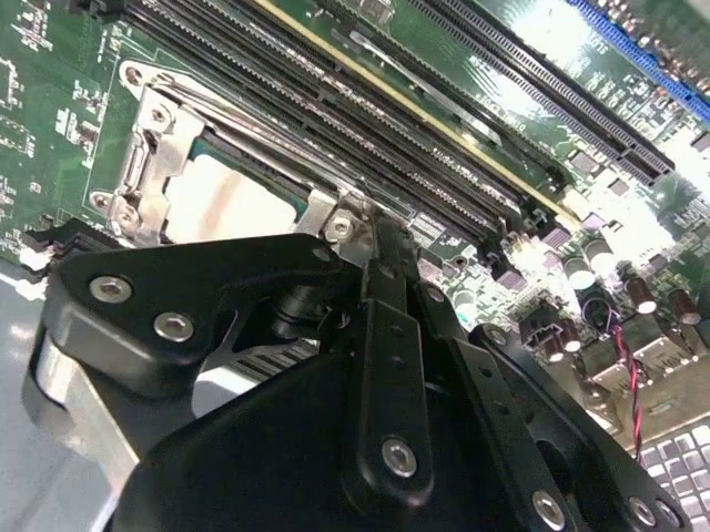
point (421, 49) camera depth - 123 millimeters
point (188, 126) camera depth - 141 millimeters
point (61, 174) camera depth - 168 millimeters
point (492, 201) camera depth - 143 millimeters
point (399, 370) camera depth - 81 millimeters
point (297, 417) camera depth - 70 millimeters
